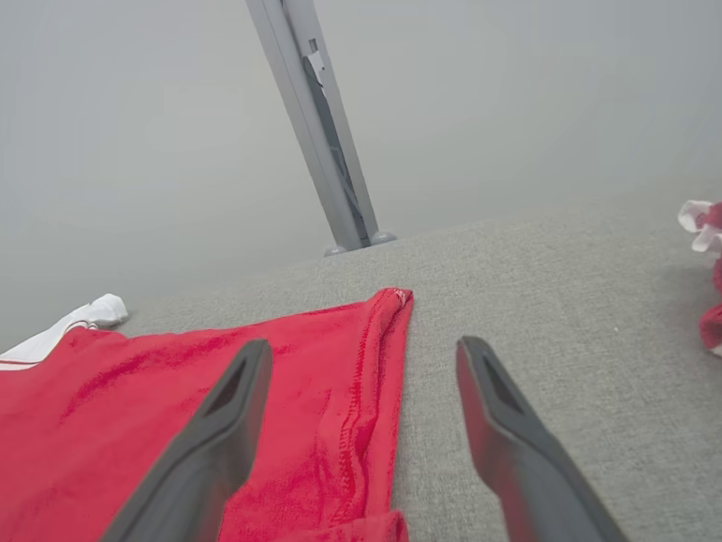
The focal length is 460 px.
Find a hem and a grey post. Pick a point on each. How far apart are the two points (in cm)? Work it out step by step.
Hem: pixel (368, 385), depth ≈ 21.5 cm
Grey post: pixel (310, 96), depth ≈ 60.0 cm
Offset across the image ≈ 32.0 cm
Depth offset = 60.0 - 21.5 = 38.5 cm
Distance = sqrt(offset across the image^2 + depth offset^2) = sqrt(32.0^2 + 38.5^2) = 50.1 cm
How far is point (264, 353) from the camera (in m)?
0.103
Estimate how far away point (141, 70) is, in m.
0.587
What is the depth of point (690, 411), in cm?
17.2
